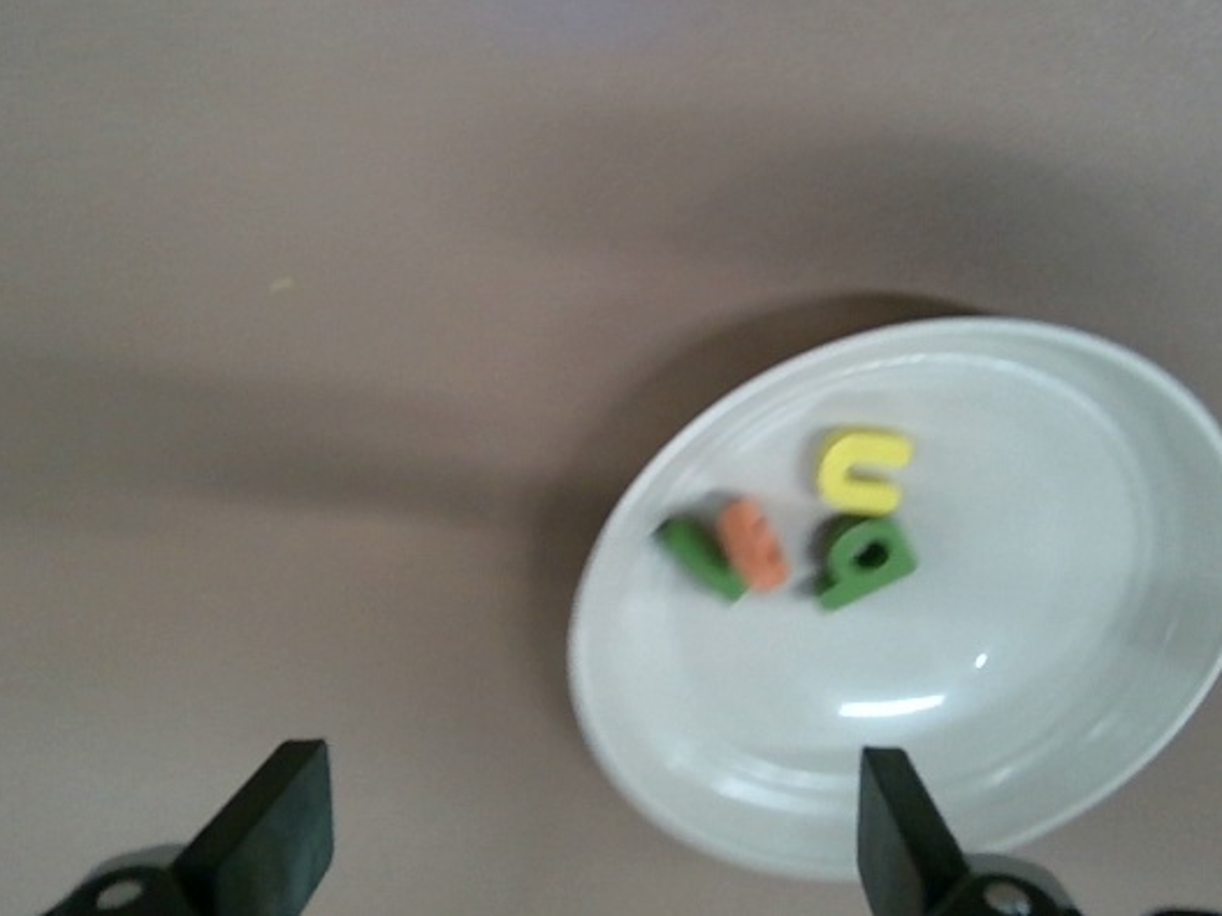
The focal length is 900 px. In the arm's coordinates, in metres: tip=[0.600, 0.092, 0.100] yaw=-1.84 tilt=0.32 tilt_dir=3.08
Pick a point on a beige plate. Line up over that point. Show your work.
Beige plate: at (1074, 645)
Going straight down, the gripper lands at: (595, 539)
Error right in the picture ≈ 0.152 m
Error up in the picture ≈ -0.060 m
Picture right, in the arm's axes = (cos(yaw), sin(yaw)) = (cos(-1.84), sin(-1.84)) = (-0.266, -0.964)
Picture up, in the arm's axes = (-sin(yaw), cos(yaw)) = (0.964, -0.266)
Move = error right × picture right + error up × picture up = 0.152 × (-0.266, -0.964) + (-0.060) × (0.964, -0.266) = (-0.098, -0.131) m
Target = tip + move = (0.600, 0.092) + (-0.098, -0.131) = (0.502, -0.039) m
Distance to move = √((-0.098)² + (-0.131)²) = 0.164 m
Already lined up (within 0.02 m)? 0.164 ≥ 0.02, so no
